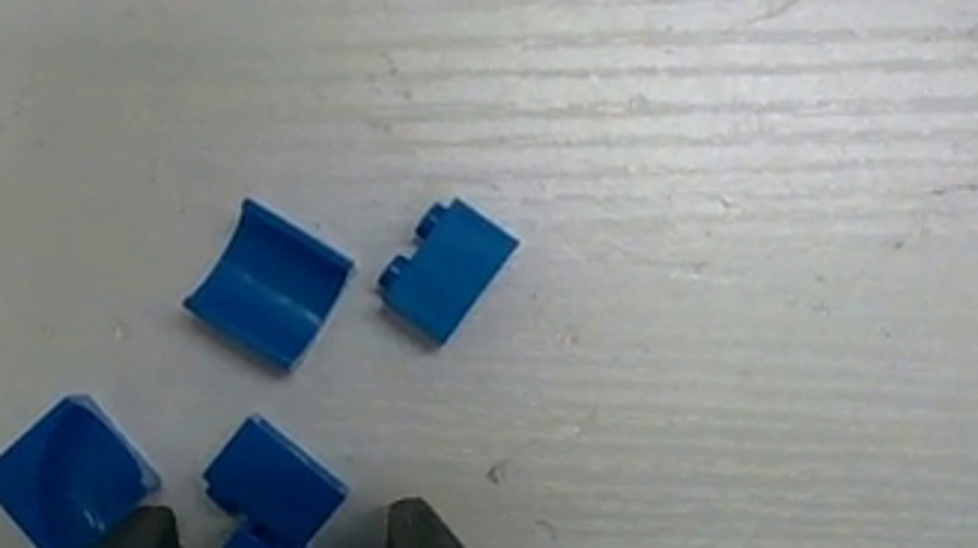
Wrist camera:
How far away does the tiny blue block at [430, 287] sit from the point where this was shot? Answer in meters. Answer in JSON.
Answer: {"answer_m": 0.146}
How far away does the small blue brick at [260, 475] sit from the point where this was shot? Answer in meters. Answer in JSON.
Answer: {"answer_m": 0.150}
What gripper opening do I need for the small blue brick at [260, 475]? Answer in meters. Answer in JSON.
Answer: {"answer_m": 0.015}
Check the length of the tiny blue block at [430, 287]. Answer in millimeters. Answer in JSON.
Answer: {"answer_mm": 16}
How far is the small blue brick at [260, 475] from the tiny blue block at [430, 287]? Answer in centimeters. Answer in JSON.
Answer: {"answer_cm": 3.2}
